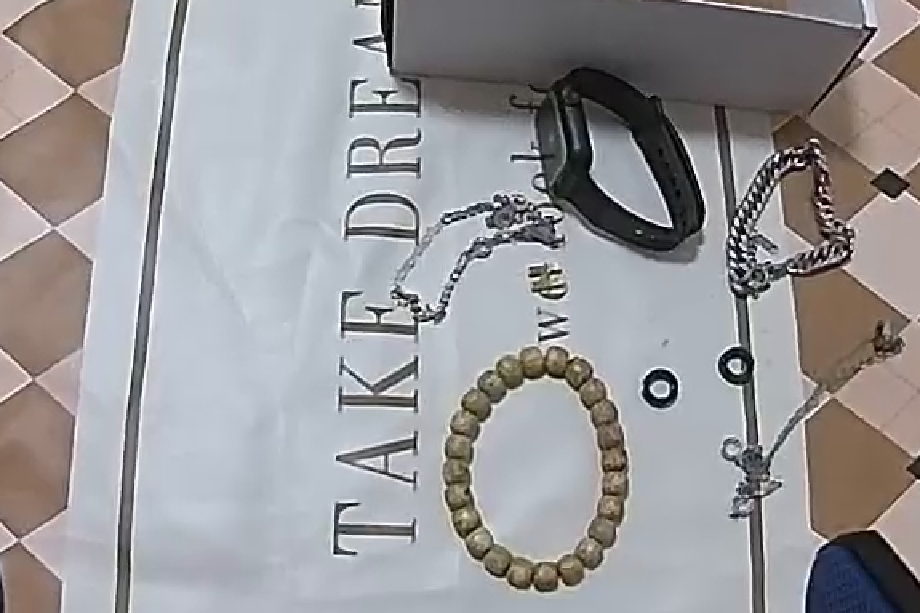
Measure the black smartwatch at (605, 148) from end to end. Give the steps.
Real size ≈ 7.6 cm
Endpoints: (565, 75), (662, 252)
Size in pixels = sqrt((662 - 565)^2 + (252 - 75)^2) = 202 px
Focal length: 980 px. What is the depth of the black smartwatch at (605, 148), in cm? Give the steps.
Distance from the camera = focal length * real size / size in pixels = 980 * 7.6 / 202 = 36.9 cm
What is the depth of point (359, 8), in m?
0.41
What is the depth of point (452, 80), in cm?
39.6
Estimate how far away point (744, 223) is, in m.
0.37
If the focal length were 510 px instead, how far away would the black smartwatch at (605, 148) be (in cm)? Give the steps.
Distance from the camera = focal length * real size / size in pixels = 510 * 7.6 / 202 = 19.2 cm
